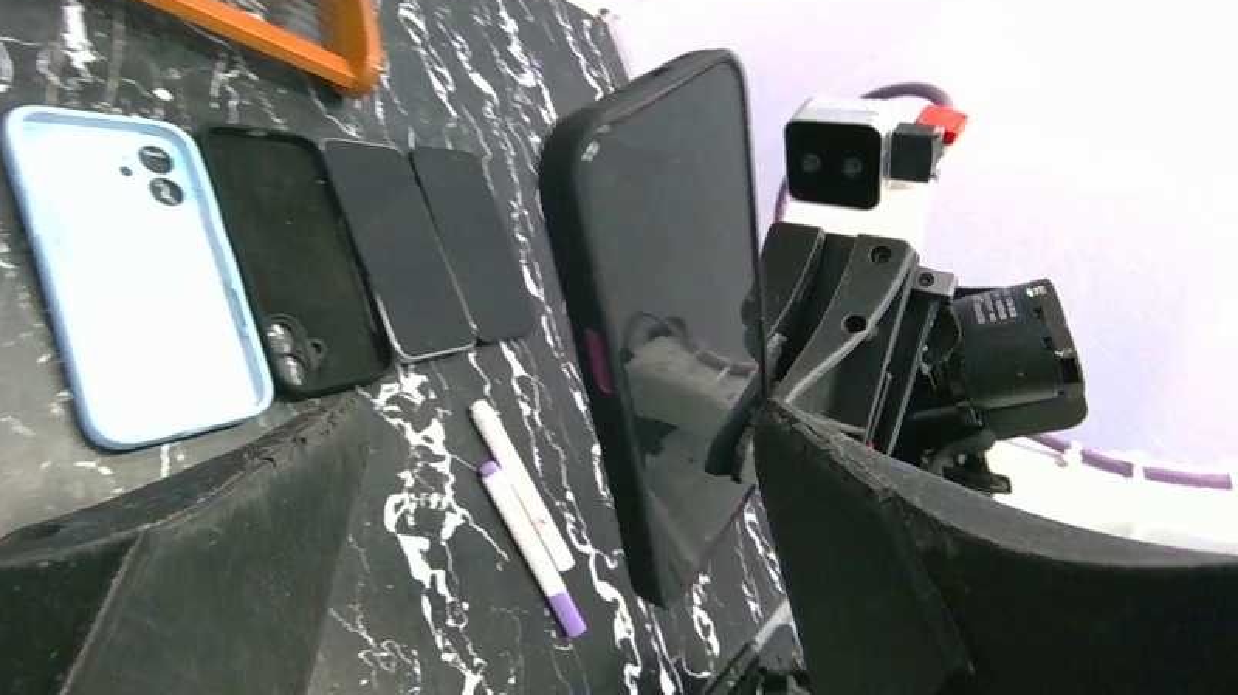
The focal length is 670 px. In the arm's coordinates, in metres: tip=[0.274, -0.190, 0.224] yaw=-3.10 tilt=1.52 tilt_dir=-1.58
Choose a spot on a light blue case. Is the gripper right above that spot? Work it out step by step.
Light blue case: at (134, 293)
Spot straight below the gripper: (153, 573)
Error right in the image: about -0.048 m
Error up in the image: about 0.109 m
Image right, in the arm's axes = (cos(yaw), sin(yaw)) = (cos(-3.10), sin(-3.10)) = (-0.999, -0.042)
Image up, in the arm's axes = (-sin(yaw), cos(yaw)) = (0.042, -0.999)
Move = error right * image right + error up * image up = -0.048 * (-0.999, -0.042) + 0.109 * (0.042, -0.999) = (0.053, -0.107) m
New position = tip + move = (0.274, -0.190) + (0.053, -0.107) = (0.327, -0.297) m
Distance to move = sqrt(0.053^2 + (-0.107)^2) = 0.119 m
Lined up (within 0.02 m)? 0.119 >= 0.02, so no
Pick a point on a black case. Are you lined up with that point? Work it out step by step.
Black case: at (288, 262)
Spot straight below the gripper: (153, 573)
Error right in the image: about 0.011 m
Error up in the image: about 0.164 m
Image right, in the arm's axes = (cos(yaw), sin(yaw)) = (cos(-3.10), sin(-3.10)) = (-0.999, -0.042)
Image up, in the arm's axes = (-sin(yaw), cos(yaw)) = (0.042, -0.999)
Move = error right * image right + error up * image up = 0.011 * (-0.999, -0.042) + 0.164 * (0.042, -0.999) = (-0.004, -0.164) m
New position = tip + move = (0.274, -0.190) + (-0.004, -0.164) = (0.270, -0.354) m
Distance to move = sqrt((-0.004)^2 + (-0.164)^2) = 0.164 m
Lined up (within 0.02 m)? 0.164 >= 0.02, so no
